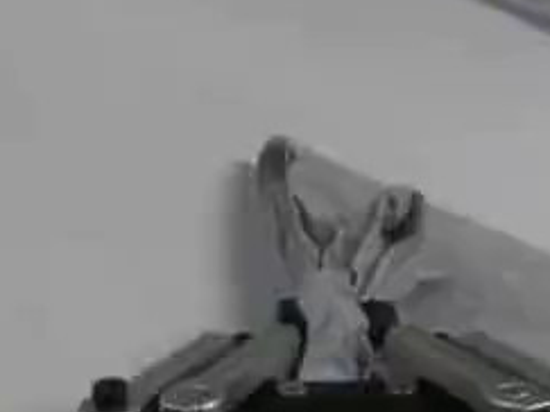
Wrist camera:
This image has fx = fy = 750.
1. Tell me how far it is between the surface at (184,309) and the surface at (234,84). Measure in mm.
147 mm
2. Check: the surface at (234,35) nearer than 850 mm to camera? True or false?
true
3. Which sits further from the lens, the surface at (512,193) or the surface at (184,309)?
the surface at (512,193)
